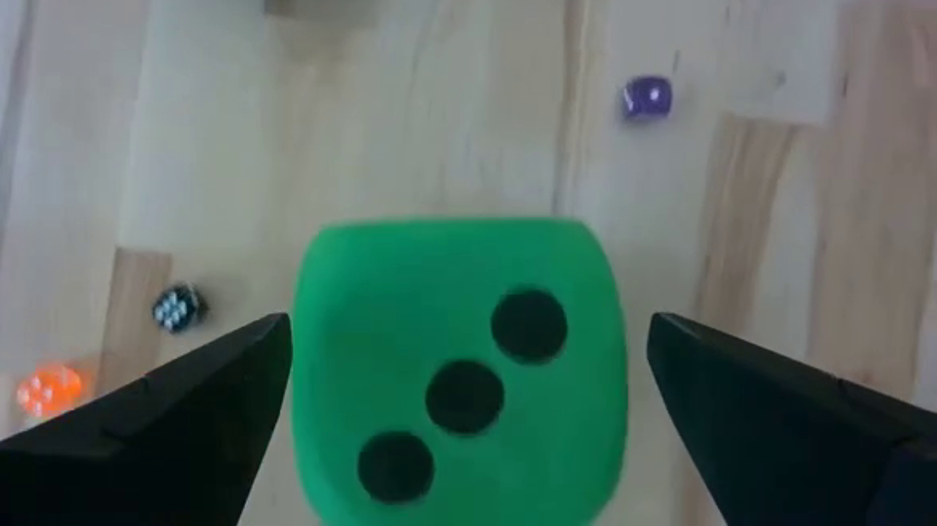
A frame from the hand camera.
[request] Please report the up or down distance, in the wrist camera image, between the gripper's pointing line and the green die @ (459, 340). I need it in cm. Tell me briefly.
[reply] Should be 0.4 cm down.
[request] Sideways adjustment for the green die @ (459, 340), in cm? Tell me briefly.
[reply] Estimate: 0.3 cm to the left.
